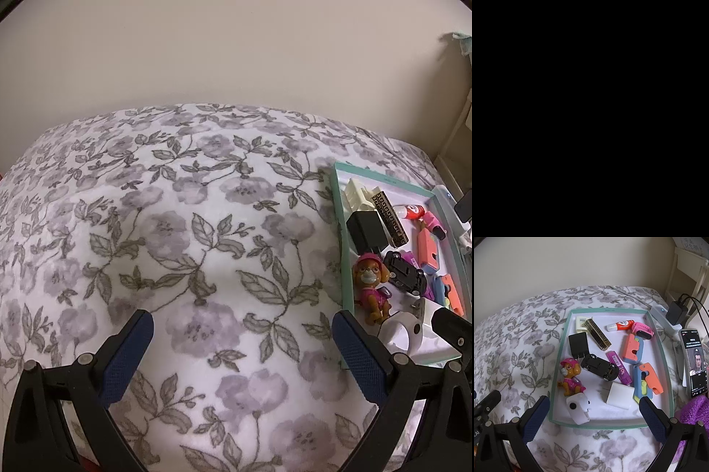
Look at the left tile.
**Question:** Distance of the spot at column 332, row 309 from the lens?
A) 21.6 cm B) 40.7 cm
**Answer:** A

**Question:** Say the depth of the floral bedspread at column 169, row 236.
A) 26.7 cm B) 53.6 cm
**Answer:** A

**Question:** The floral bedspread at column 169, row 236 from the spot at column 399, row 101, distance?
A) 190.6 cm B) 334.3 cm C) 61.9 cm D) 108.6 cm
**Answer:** C

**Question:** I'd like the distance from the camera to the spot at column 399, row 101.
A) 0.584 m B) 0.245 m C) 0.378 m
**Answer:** C

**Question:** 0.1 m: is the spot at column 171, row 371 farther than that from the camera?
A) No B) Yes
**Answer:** B

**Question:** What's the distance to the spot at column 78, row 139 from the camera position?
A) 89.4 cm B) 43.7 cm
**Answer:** B

